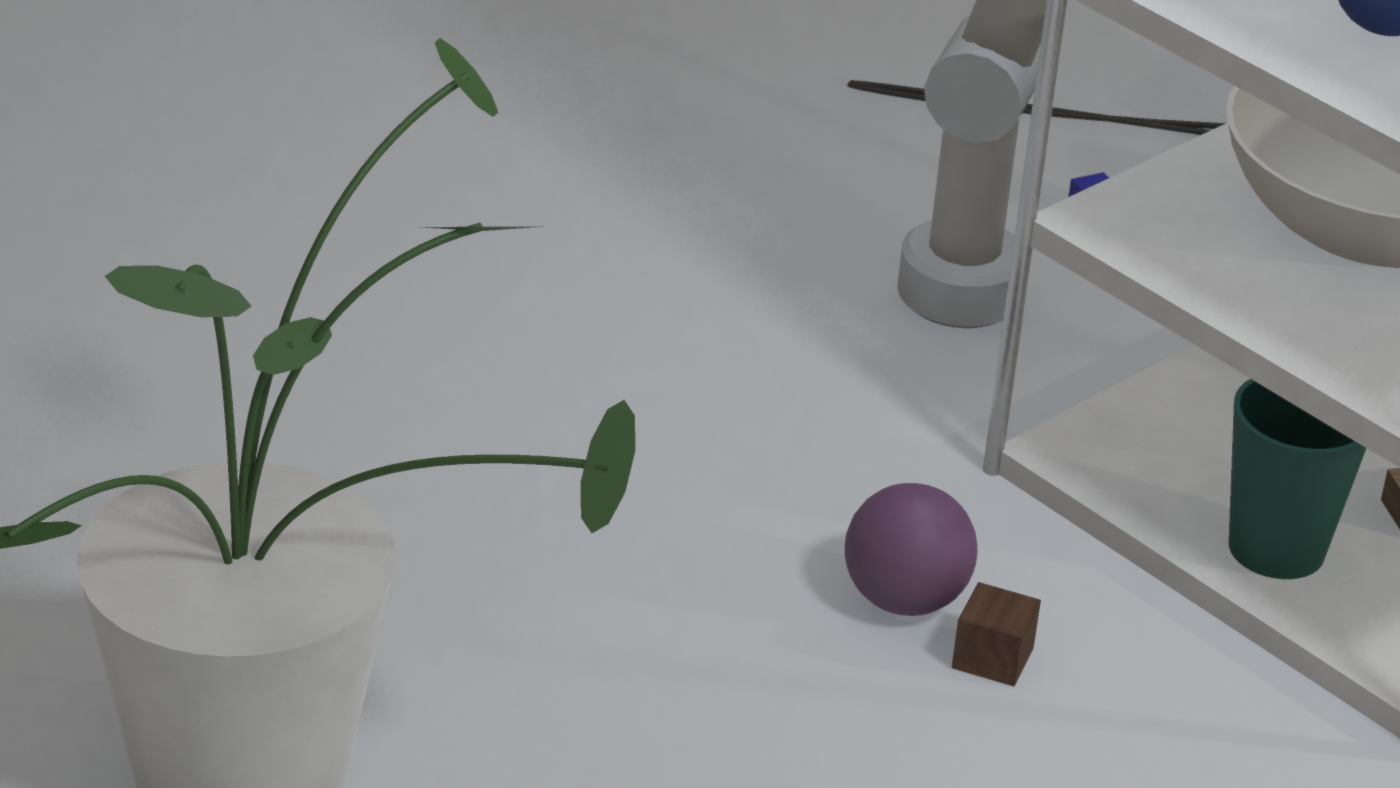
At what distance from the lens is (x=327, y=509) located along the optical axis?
1565mm

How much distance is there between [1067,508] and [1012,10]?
0.27 m

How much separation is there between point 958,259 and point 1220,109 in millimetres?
314

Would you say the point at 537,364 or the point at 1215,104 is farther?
the point at 1215,104

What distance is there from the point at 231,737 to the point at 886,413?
0.49 metres

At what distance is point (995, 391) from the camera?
1.80 meters

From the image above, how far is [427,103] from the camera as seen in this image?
1.52 meters

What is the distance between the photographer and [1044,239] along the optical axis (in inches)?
68.56

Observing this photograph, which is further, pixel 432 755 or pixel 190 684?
pixel 432 755

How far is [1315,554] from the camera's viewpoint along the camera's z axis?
1.74 meters

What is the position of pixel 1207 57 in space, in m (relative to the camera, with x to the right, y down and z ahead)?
(0.238, -0.158, 1.612)

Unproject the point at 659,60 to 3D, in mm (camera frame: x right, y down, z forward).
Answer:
(-26, -211, 2175)

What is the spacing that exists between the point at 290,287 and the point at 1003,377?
418 mm

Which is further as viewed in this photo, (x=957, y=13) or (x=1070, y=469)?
(x=957, y=13)

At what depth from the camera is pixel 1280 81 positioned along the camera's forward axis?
1.58 m

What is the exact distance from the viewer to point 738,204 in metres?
2.04

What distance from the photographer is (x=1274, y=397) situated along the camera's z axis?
1.75 m
